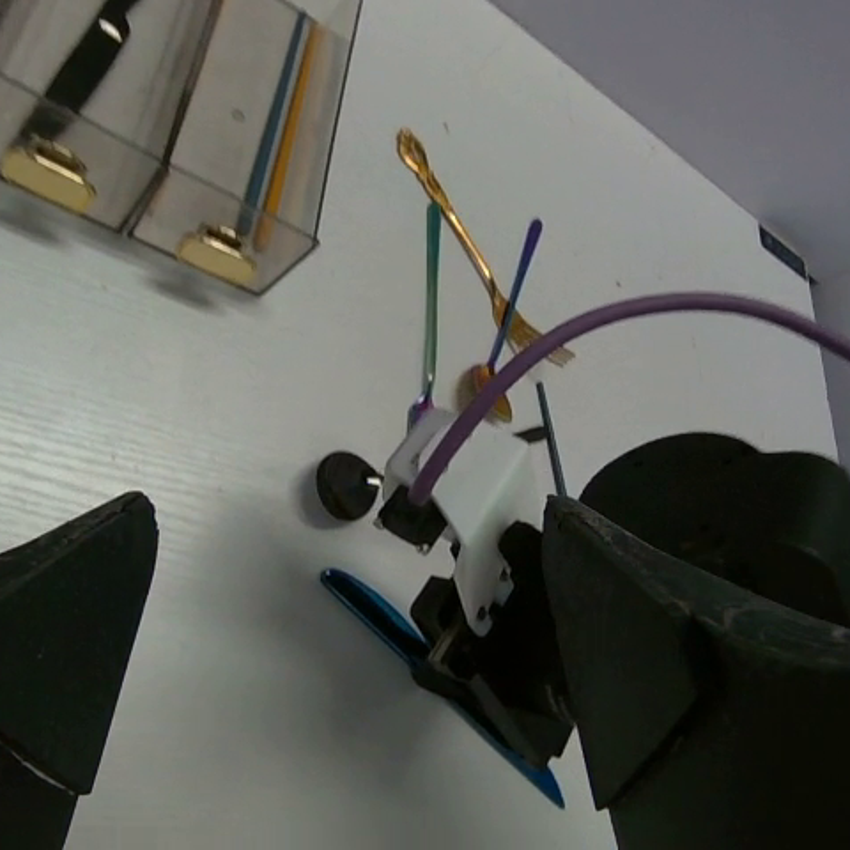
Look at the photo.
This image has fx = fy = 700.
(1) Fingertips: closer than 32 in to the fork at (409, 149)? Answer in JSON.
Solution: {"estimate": true}
